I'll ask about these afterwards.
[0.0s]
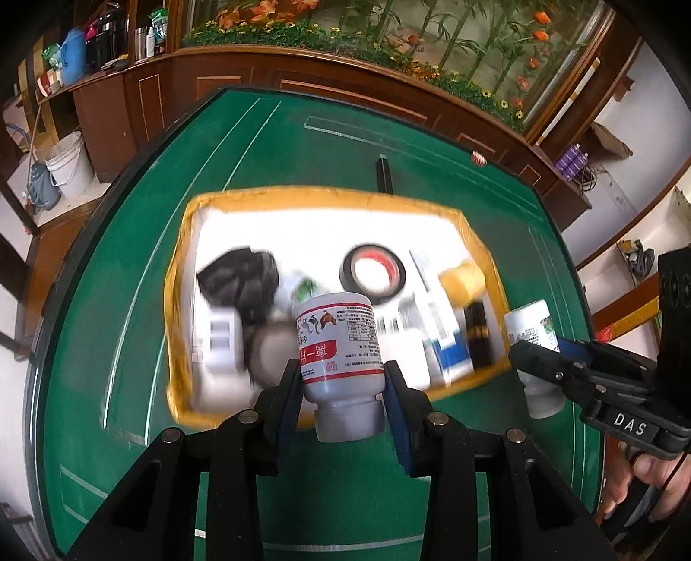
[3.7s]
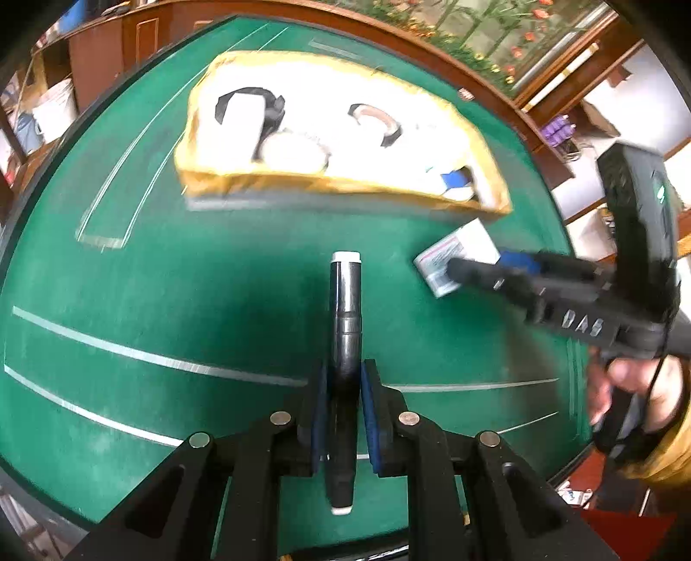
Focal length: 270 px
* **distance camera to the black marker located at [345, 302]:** 4.4 in
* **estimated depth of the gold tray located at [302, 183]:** 6.4 in
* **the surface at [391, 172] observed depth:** 8.2 in
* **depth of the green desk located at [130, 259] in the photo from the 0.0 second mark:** 7.9 in
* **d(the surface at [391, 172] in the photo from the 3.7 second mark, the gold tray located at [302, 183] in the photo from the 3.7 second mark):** 3.5 in
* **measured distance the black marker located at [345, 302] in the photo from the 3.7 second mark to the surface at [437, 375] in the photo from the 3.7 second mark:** 4.4 in
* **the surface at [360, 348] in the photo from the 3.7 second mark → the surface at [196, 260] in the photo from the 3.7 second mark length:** 4.4 in
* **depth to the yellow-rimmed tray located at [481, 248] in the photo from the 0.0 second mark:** 10.0 in
